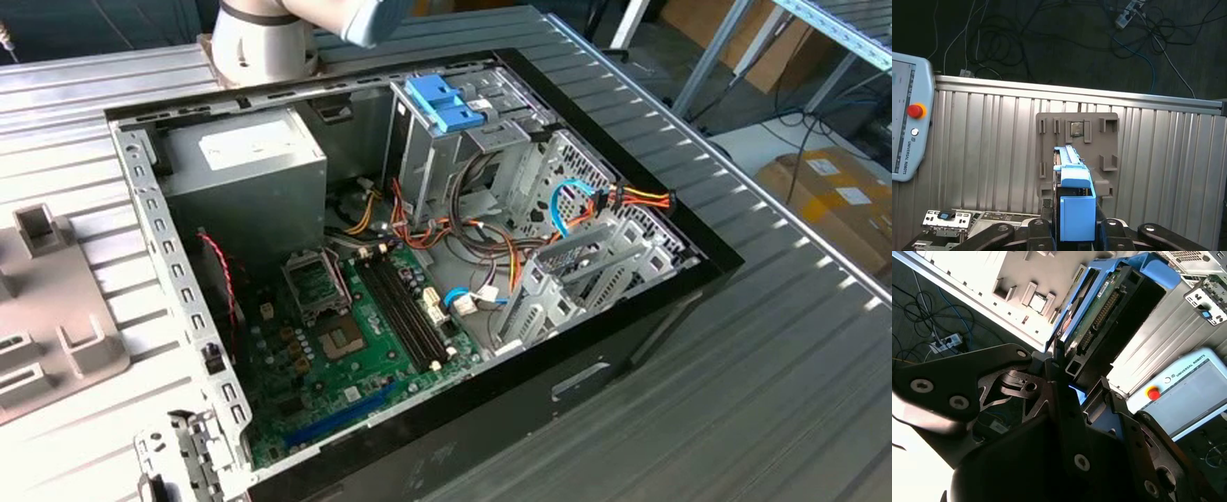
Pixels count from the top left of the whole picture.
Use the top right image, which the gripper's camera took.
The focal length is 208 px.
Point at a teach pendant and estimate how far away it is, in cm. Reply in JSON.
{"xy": [908, 120], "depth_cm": 47.5}
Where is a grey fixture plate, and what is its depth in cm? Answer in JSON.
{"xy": [1078, 141], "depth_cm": 52.1}
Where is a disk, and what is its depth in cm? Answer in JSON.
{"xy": [1076, 206], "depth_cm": 11.7}
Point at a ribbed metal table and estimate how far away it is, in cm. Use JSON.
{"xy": [986, 151], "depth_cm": 52.1}
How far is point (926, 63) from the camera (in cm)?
47.8
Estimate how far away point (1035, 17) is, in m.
1.29
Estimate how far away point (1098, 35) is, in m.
1.31
